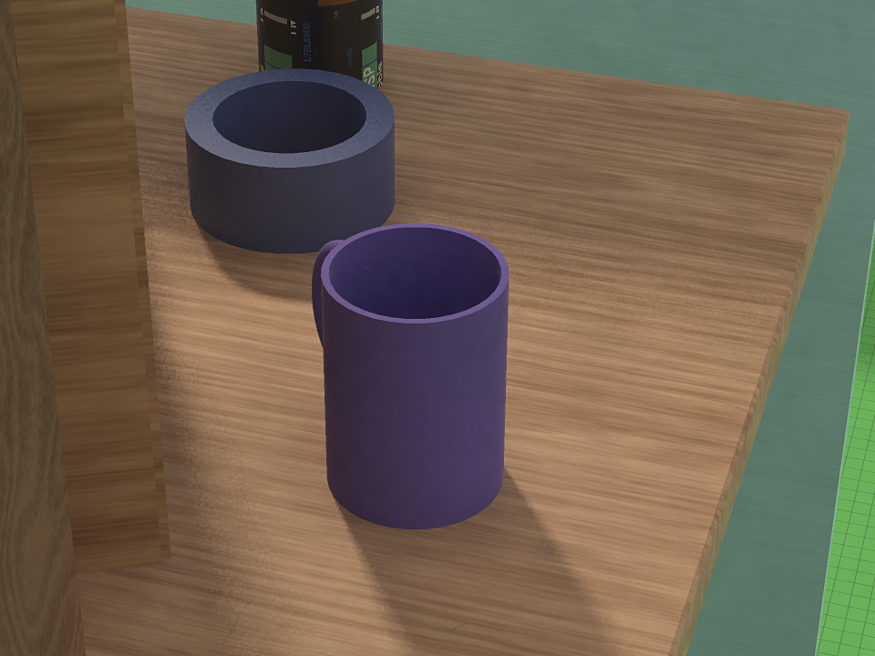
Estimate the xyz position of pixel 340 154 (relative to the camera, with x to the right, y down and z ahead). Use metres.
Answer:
(-0.046, -0.083, 1.023)

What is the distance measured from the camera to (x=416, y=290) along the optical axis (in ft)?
2.898

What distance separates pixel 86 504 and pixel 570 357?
249mm

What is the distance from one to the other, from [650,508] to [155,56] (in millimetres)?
480

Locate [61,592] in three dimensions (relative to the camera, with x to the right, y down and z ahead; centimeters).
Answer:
(-11.6, 8.2, 65.8)

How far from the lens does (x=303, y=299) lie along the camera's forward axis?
1.005m

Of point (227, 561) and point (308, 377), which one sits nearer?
point (227, 561)

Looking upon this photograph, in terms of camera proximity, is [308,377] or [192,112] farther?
[192,112]

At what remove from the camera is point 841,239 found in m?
1.402

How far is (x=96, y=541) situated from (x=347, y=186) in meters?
0.264

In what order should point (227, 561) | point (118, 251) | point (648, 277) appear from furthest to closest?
point (648, 277)
point (227, 561)
point (118, 251)

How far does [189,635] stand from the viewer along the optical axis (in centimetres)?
81.0

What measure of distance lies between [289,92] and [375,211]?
87mm

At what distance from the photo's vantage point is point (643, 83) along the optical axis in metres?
1.192

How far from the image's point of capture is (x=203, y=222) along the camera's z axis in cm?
105.4

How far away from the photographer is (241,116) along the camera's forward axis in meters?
1.086

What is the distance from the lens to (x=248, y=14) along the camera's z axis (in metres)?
1.447

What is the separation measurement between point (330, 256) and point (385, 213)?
21.7cm

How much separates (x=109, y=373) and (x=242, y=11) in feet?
2.286

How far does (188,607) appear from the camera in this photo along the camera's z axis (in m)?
0.823

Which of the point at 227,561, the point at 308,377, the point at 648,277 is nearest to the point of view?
the point at 227,561

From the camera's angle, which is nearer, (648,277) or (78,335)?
(78,335)

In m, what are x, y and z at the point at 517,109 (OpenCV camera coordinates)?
(0.043, -0.119, 1.165)
